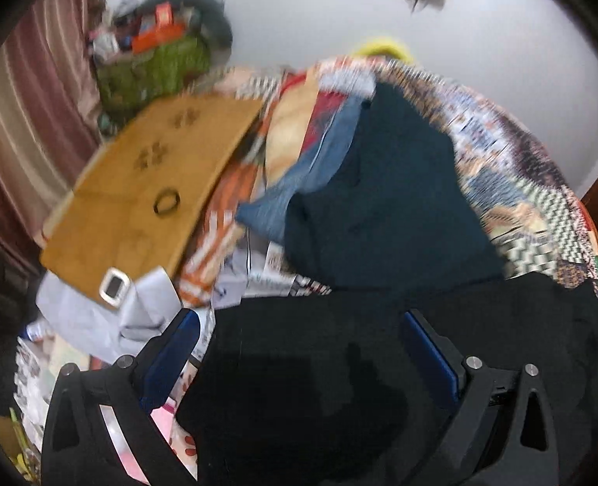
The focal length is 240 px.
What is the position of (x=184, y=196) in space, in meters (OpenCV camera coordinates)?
(-0.167, -0.068, 0.318)

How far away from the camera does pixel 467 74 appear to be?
0.84m

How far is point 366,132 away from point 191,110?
41.3 centimetres

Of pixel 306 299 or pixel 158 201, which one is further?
pixel 158 201

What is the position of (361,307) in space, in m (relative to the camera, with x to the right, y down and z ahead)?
(0.055, 0.057, 0.202)

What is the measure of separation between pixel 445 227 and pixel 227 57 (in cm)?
150.4

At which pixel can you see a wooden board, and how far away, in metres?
(150, 179), 0.333 metres

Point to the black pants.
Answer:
[337,362]

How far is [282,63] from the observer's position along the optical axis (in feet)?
3.59

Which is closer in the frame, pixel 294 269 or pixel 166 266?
pixel 294 269

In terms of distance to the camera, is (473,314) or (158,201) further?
(158,201)

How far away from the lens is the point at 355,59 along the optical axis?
447mm

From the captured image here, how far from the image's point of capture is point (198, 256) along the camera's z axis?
1.033 feet

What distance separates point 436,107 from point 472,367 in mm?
557

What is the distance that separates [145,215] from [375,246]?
1.020ft

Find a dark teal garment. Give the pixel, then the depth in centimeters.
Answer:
(388, 187), 26.4 centimeters

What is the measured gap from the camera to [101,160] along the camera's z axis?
365 mm

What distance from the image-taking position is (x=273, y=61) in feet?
3.57

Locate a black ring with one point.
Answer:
[167, 201]

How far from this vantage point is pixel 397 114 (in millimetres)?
296

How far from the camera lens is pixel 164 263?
264mm
